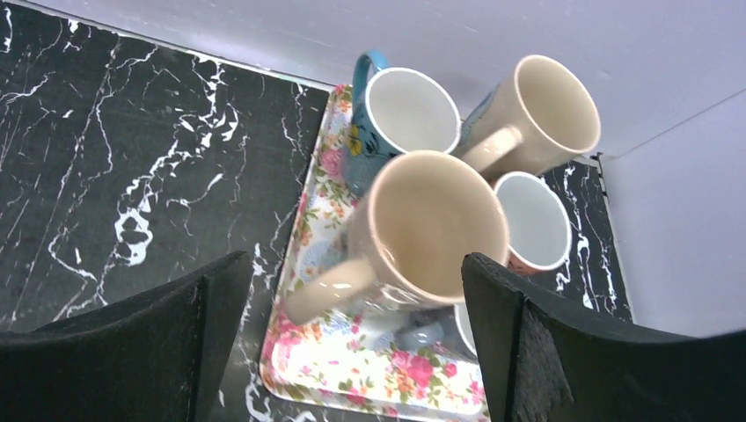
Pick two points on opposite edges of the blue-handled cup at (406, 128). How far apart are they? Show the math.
Real span: about 8.5 cm
Opposite edges: (351, 121), (459, 136)
Span in pixels = sqrt((459 - 351)^2 + (136 - 121)^2) = 109 px
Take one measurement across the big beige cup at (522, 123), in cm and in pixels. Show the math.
Real span: about 8.2 cm
Opposite edges: (491, 93), (564, 162)
Span in pixels = sqrt((564 - 491)^2 + (162 - 93)^2) = 100 px
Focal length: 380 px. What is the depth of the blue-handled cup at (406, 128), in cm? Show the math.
Distance from the camera = focal length * real span / span in pixels = 380 * 8.5 / 109 = 29.6 cm
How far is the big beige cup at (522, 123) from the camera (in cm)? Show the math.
Distance from the camera = focal length * real span / span in pixels = 380 * 8.2 / 100 = 31.2 cm
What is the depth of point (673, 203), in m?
0.486
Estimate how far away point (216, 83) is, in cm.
35.0
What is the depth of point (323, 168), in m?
0.359
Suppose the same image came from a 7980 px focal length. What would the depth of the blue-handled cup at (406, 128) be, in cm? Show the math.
Distance from the camera = focal length * real span / span in pixels = 7980 * 8.5 / 109 = 622.3 cm
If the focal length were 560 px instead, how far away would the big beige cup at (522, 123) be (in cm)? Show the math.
Distance from the camera = focal length * real span / span in pixels = 560 * 8.2 / 100 = 45.9 cm
